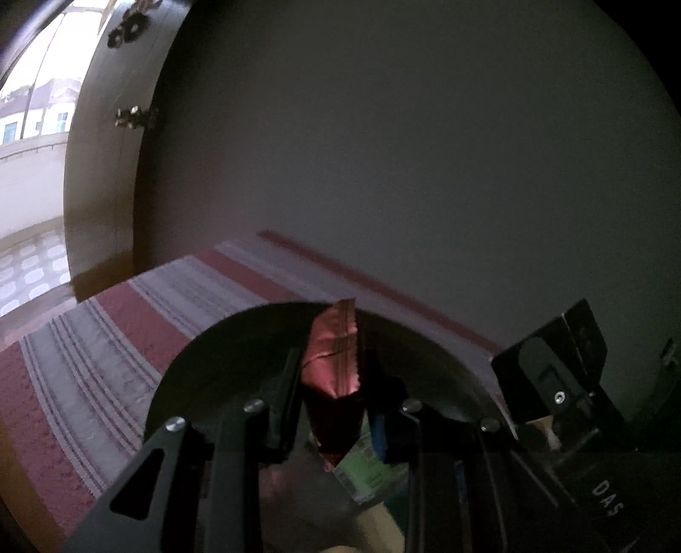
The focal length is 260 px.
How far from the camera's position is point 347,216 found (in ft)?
1.57

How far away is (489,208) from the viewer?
0.38 meters

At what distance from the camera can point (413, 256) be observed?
46.1 cm

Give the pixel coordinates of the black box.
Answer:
[549,366]

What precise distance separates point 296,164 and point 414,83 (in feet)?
0.90

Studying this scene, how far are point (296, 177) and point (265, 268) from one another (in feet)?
0.68

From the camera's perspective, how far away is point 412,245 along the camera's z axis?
1.491 feet

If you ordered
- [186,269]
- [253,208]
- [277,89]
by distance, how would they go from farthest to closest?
1. [253,208]
2. [277,89]
3. [186,269]

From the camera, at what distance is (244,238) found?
0.48 metres

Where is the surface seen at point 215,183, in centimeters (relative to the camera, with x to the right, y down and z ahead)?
(-29.0, -25.4, 55.2)

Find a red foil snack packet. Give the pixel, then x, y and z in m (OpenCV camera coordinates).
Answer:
[334, 366], at (-0.001, 0.027, 0.092)

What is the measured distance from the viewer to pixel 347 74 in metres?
0.37

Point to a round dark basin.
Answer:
[204, 366]

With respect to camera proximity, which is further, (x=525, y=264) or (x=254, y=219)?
(x=254, y=219)

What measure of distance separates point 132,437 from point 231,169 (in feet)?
1.83

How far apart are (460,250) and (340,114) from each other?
32.7 centimetres

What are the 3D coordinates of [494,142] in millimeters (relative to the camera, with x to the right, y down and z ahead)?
(262, -244, 330)

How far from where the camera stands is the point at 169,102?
1.647ft

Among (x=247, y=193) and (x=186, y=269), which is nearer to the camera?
(x=186, y=269)

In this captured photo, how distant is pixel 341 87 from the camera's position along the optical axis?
381 mm
